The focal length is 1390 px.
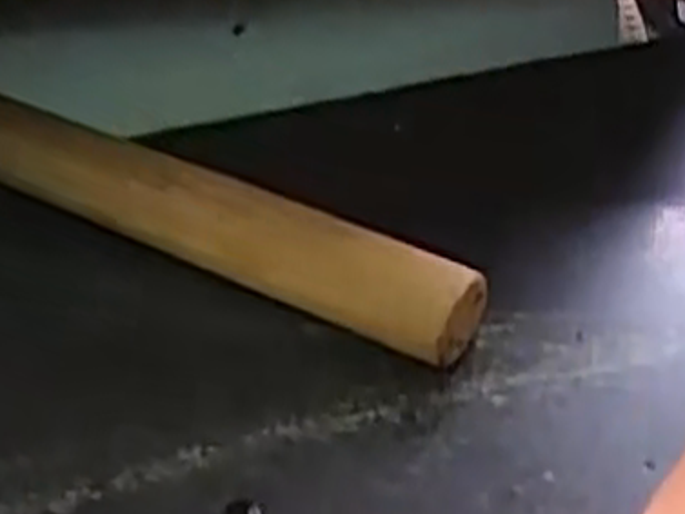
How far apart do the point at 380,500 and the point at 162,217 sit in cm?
10.0

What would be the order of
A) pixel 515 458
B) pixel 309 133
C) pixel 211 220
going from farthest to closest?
pixel 309 133 → pixel 211 220 → pixel 515 458

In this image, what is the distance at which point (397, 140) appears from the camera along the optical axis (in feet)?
1.392

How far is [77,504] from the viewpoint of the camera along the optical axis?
337mm

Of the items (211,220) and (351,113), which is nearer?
(211,220)

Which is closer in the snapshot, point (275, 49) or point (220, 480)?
point (220, 480)

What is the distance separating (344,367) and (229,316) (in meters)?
0.036

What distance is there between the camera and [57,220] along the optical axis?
0.399 metres

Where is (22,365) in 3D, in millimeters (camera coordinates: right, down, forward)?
(-82, 28, 370)

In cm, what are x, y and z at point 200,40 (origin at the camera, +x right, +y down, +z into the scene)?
(-4.4, -6.8, 44.5)

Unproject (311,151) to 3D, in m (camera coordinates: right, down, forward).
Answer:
(-0.009, -0.031, 0.419)

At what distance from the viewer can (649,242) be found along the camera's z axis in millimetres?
372

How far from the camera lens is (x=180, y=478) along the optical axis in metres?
0.337

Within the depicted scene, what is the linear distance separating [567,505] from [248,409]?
0.084 metres

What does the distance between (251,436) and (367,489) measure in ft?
0.107

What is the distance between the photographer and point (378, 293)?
348 millimetres

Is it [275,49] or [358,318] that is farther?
[275,49]

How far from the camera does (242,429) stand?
13.64 inches

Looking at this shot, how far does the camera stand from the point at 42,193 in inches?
15.60

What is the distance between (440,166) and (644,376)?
0.118 m

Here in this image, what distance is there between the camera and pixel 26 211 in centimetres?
40.4

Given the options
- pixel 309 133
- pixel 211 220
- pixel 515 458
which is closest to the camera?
pixel 515 458

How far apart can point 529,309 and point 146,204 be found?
10.6 centimetres
